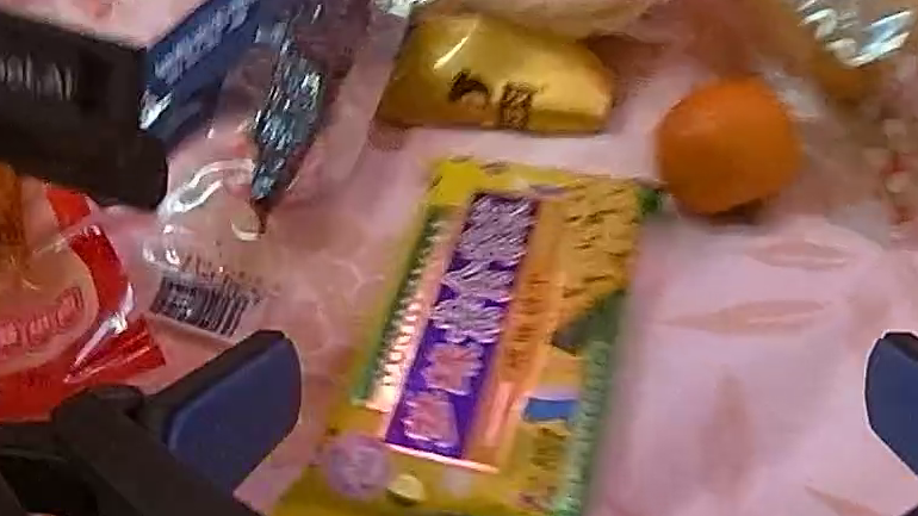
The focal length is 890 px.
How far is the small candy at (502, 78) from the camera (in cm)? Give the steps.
Real size ≈ 2.8 cm
Edge pixels: (490, 130), (515, 25)
Size in pixels = √((515 − 490)² + (130 − 25)²) = 108 px
Distance from the camera = focal length × real size / size in pixels = 890 × 2.8 / 108 = 23.1 cm
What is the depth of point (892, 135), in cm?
19.9
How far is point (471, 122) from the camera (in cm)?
23.2
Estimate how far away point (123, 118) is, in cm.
14.3
